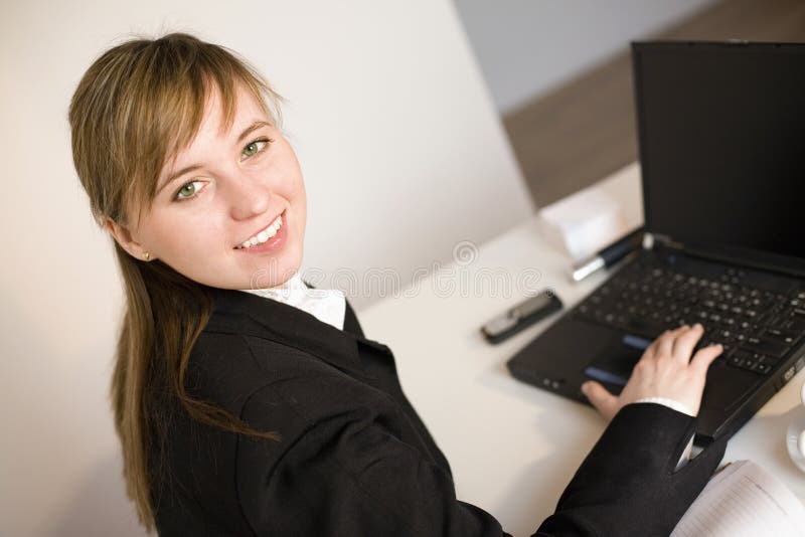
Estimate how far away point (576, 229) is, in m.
1.454
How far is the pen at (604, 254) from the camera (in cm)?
137.2
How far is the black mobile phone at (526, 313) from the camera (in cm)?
131.6
